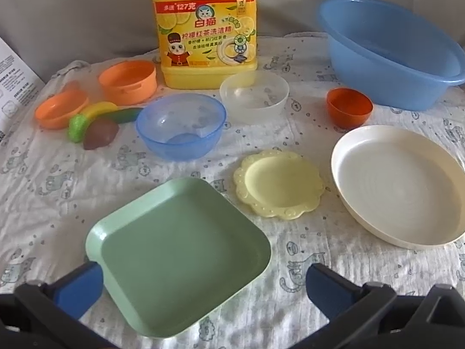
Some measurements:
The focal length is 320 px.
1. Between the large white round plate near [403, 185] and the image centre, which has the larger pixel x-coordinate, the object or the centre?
The object
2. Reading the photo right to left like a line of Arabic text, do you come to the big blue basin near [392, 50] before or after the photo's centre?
Before
